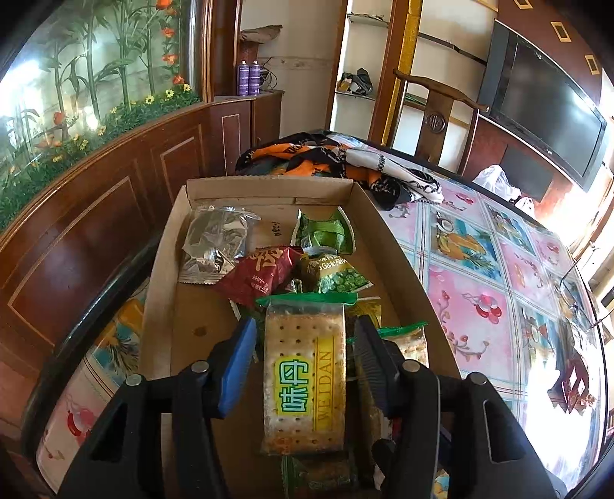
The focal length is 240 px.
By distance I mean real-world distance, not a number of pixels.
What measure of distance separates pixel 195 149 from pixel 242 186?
1.015 m

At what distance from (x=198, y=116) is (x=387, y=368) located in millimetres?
1250

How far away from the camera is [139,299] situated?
0.599 ft

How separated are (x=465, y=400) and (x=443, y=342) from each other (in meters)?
0.106

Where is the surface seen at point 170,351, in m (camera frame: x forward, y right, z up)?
(0.150, -0.103, -0.071)

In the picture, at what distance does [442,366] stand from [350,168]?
0.325m

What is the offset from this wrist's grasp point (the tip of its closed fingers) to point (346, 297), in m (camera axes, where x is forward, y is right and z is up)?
(0.011, 0.025, 0.011)

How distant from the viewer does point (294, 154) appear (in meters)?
0.371

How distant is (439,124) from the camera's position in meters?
0.786

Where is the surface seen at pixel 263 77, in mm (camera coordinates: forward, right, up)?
(1185, -273, 1175)

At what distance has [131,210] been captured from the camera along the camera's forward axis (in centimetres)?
75.5

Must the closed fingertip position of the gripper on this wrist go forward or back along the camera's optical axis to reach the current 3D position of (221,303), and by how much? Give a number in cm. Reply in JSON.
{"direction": "forward", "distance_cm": 5.2}

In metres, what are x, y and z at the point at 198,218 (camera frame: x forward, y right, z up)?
(0.215, -0.107, 0.039)

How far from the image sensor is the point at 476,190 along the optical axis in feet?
1.477

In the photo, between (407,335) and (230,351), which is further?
(407,335)

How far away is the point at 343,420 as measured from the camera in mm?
113

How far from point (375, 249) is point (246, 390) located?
0.178 meters

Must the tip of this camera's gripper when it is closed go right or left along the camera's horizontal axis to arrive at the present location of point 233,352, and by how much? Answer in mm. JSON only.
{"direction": "left", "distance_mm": 28}

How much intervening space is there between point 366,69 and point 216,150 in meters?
1.005

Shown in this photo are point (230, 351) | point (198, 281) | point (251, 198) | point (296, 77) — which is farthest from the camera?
point (296, 77)

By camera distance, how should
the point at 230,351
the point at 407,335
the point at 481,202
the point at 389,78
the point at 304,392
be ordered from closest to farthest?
1. the point at 230,351
2. the point at 304,392
3. the point at 407,335
4. the point at 481,202
5. the point at 389,78

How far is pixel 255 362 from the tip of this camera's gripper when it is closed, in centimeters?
6.0

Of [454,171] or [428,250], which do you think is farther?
[454,171]

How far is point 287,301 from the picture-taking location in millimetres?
136

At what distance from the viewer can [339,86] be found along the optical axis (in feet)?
3.452

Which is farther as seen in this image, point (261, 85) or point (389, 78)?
point (261, 85)

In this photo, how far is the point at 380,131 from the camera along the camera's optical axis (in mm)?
1186
